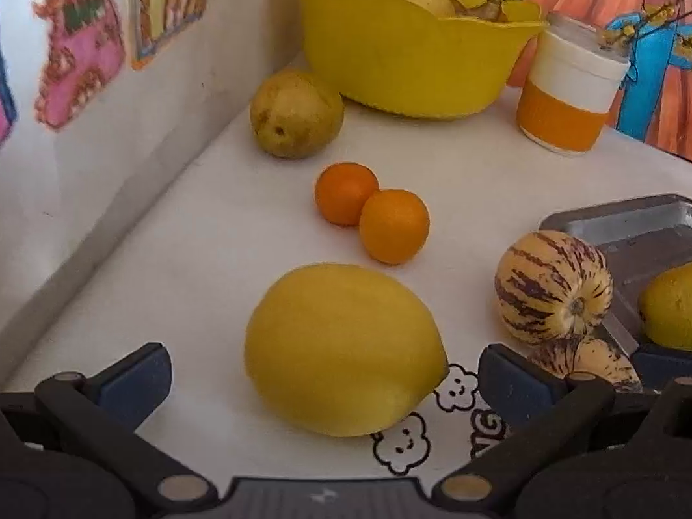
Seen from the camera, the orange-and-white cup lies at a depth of 321 mm.
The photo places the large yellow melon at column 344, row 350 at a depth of 127 mm.
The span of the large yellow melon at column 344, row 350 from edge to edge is 56 mm.
